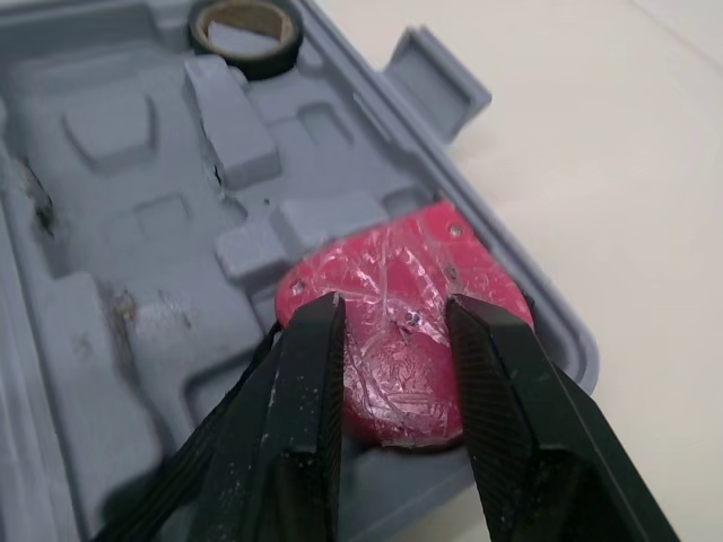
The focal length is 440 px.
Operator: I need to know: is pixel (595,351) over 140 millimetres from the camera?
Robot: No
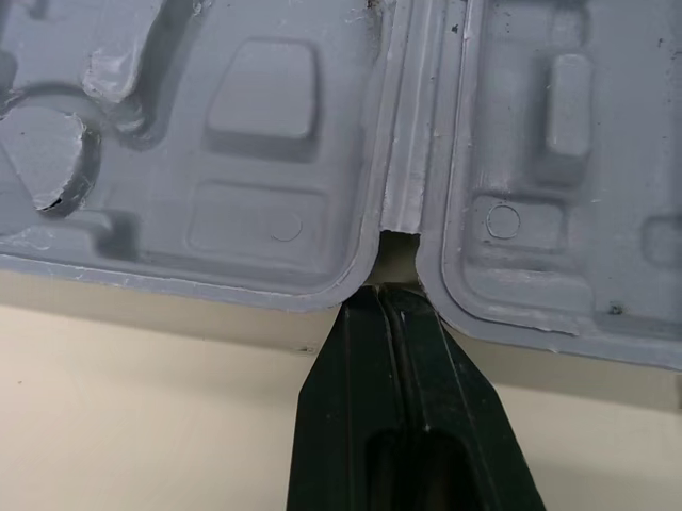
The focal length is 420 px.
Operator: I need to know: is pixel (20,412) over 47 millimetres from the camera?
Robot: Yes
